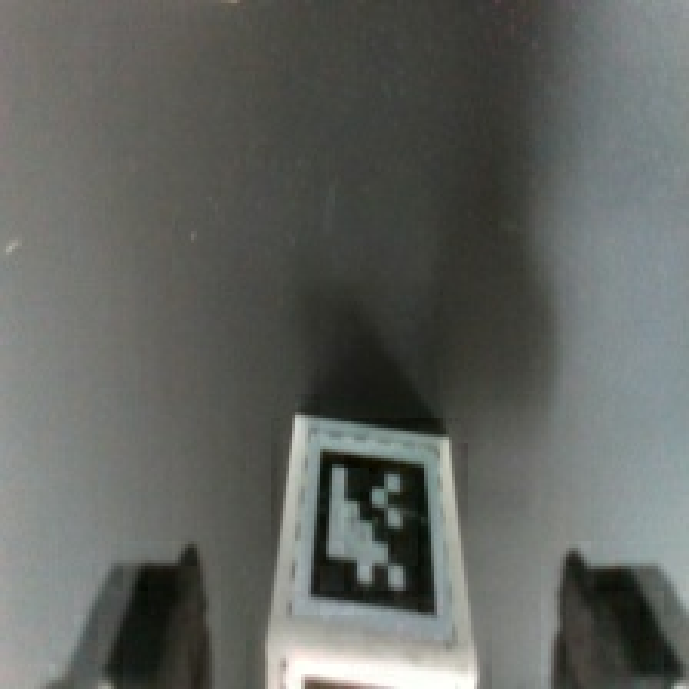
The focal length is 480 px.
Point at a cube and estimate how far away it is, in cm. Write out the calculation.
Pixel: (370, 585)
Edges: (281, 552), (459, 552)
Span in pixels = 459 - 281 = 178 px
Real span ≈ 3.0 cm
Depth = focal length * real span / span in pixels = 480 * 3.0 / 178 = 8.1 cm
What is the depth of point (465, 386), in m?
0.09
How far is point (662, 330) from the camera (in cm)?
8.7
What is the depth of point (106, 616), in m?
0.07
